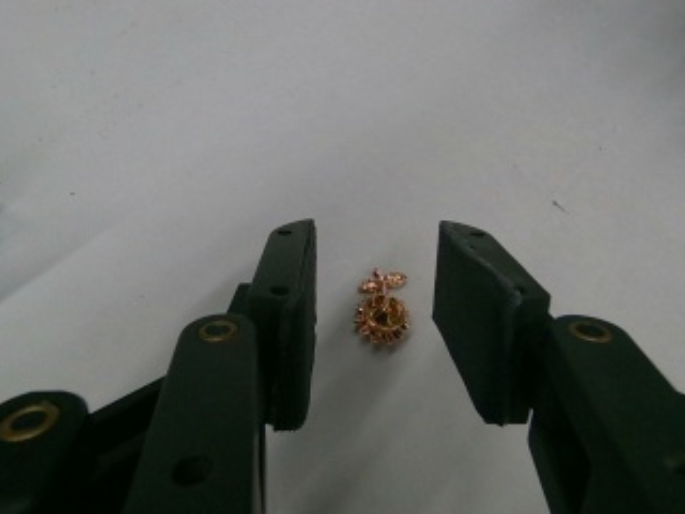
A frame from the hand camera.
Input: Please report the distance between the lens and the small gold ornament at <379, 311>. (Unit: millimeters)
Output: approx. 124 mm
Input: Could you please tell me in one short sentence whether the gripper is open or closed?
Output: The gripper is open.
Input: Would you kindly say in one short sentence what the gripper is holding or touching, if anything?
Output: The gripper is not holding or touching anything.
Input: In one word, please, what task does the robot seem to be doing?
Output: Grasping
